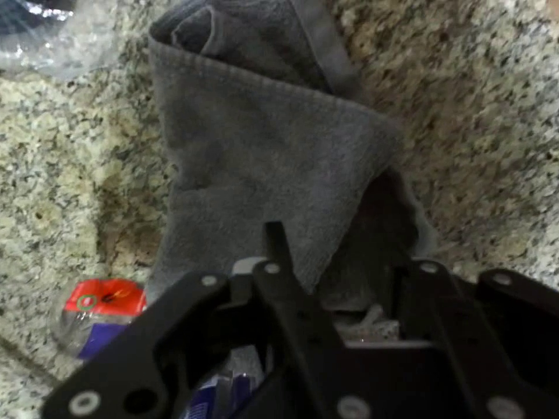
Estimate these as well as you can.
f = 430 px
- pixel <137, 387> depth estimate: 8.1 cm
- the grey towel at pixel <260, 146> depth estimate: 31.4 cm
- pixel <171, 46> depth estimate: 29.6 cm
- the speckled counter at pixel <38, 157> depth estimate: 35.0 cm
- the red label at pixel <109, 297> depth estimate: 35.2 cm
- pixel <68, 94> depth estimate: 32.9 cm
- pixel <364, 137> distance to camera: 29.3 cm
- pixel <154, 203> depth value: 37.0 cm
